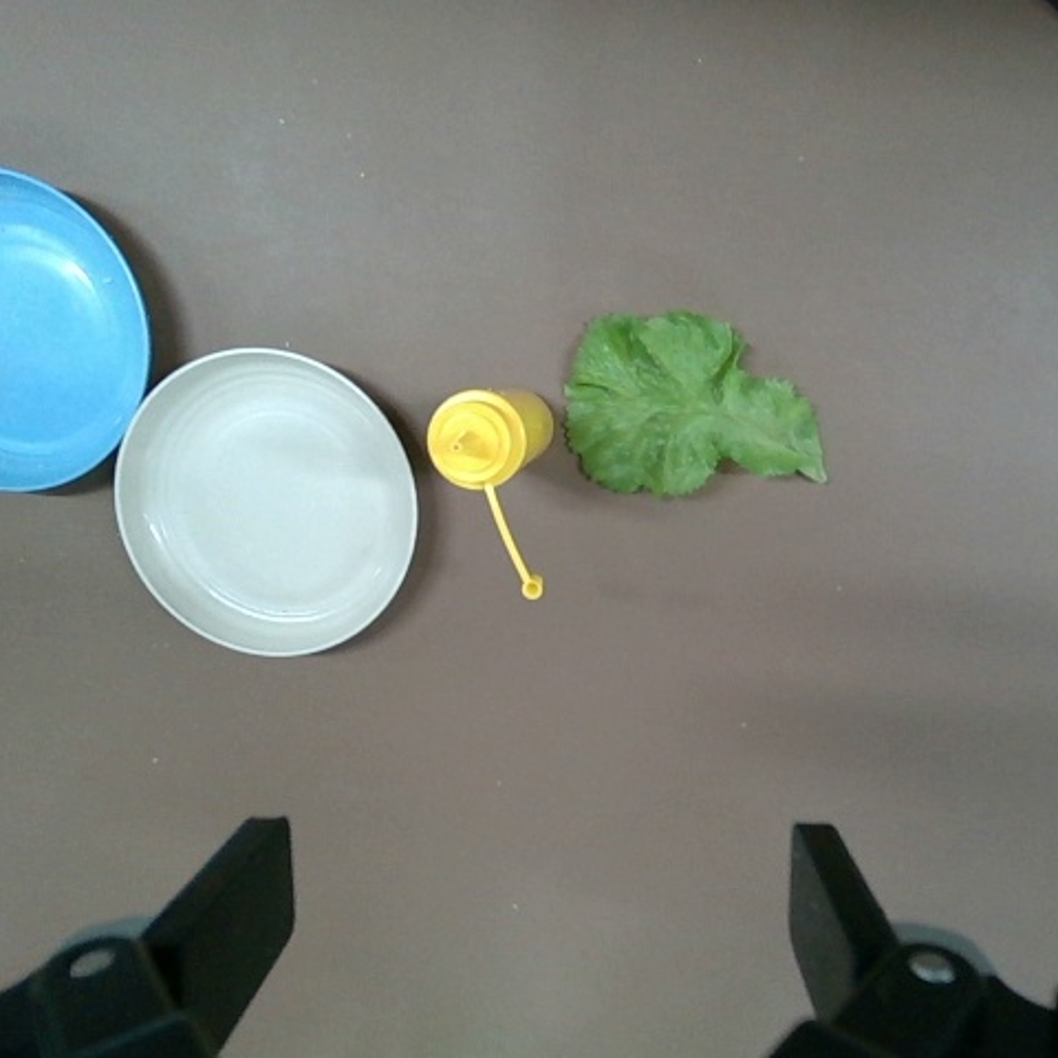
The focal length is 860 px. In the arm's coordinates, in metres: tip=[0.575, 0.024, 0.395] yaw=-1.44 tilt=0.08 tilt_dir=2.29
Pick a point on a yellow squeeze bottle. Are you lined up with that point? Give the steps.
Yellow squeeze bottle: at (483, 430)
Spot straight below the gripper: (622, 527)
Offset right in the image ≈ -0.057 m
Offset up in the image ≈ 0.069 m
Image right, in the arm's axes = (cos(yaw), sin(yaw)) = (cos(-1.44), sin(-1.44)) = (0.130, -0.991)
Image up, in the arm's axes = (-sin(yaw), cos(yaw)) = (0.991, 0.130)
Move = offset right * image right + offset up * image up = -0.057 * (0.130, -0.991) + 0.069 * (0.991, 0.130) = (0.061, 0.065) m
Target = tip + move = (0.575, 0.024) + (0.061, 0.065) = (0.636, 0.089) m
Length of the move = sqrt(0.061^2 + 0.065^2) = 0.089 m
Lined up (within 0.02 m)? 0.089 >= 0.02, so no
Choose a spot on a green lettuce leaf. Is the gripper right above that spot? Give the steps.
Green lettuce leaf: at (660, 402)
Spot straight below the gripper: (622, 527)
Offset right in the image ≈ 0.024 m
Offset up in the image ≈ 0.080 m
Image right, in the arm's axes = (cos(yaw), sin(yaw)) = (cos(-1.44), sin(-1.44)) = (0.130, -0.991)
Image up, in the arm's axes = (-sin(yaw), cos(yaw)) = (0.991, 0.130)
Move = offset right * image right + offset up * image up = 0.024 * (0.130, -0.991) + 0.080 * (0.991, 0.130) = (0.082, -0.013) m
Target = tip + move = (0.575, 0.024) + (0.082, -0.013) = (0.657, 0.011) m
Length of the move = sqrt(0.082^2 + (-0.013)^2) = 0.083 m
Lined up (within 0.02 m)? 0.083 >= 0.02, so no
